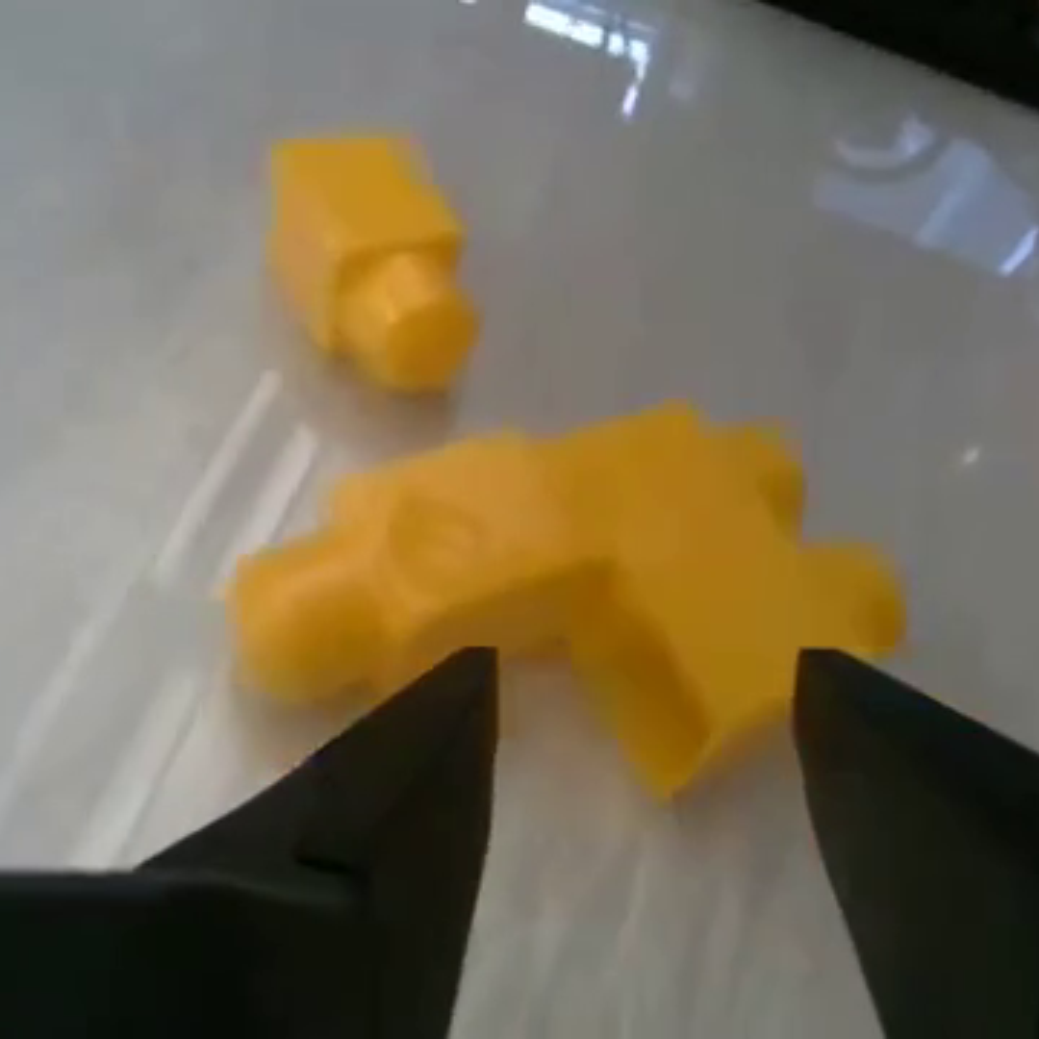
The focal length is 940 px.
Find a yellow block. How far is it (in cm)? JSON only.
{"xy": [362, 220], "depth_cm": 19.6}
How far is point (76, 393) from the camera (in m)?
0.193
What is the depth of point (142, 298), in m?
0.213
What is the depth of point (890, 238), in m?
0.308
